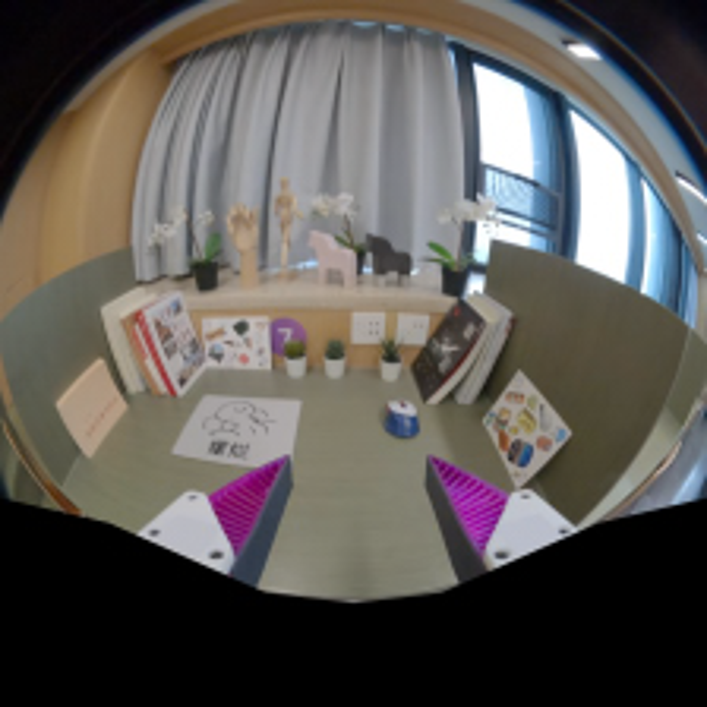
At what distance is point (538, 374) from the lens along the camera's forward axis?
0.459 m

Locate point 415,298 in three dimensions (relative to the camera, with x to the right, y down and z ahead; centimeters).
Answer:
(15.9, -14.2, 70.2)

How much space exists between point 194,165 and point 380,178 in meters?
0.748

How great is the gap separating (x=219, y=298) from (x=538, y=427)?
81.4 centimetres

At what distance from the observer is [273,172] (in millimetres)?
820

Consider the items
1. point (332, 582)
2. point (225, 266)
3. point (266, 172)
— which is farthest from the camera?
point (225, 266)

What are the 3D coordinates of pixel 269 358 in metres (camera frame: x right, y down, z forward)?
(-0.234, 0.016, 0.747)

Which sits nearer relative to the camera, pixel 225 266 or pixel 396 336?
pixel 396 336

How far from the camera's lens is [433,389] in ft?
2.078

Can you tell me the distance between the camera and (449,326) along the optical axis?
0.678 metres

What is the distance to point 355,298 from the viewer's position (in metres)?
0.695

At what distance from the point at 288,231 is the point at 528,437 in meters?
0.822

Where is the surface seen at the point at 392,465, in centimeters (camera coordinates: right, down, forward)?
(7.2, 20.9, 47.9)

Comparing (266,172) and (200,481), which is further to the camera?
(266,172)

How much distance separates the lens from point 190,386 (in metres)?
0.653

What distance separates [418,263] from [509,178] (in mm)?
746

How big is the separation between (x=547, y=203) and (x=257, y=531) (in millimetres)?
1734

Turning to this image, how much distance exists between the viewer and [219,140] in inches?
30.48

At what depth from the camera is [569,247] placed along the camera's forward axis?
1117mm

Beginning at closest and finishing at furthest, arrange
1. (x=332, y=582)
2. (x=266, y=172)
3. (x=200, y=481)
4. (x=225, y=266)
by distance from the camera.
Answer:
1. (x=332, y=582)
2. (x=200, y=481)
3. (x=266, y=172)
4. (x=225, y=266)

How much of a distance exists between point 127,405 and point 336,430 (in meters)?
0.577

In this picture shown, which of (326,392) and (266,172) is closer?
(326,392)

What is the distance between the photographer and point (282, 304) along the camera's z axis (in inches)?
27.37
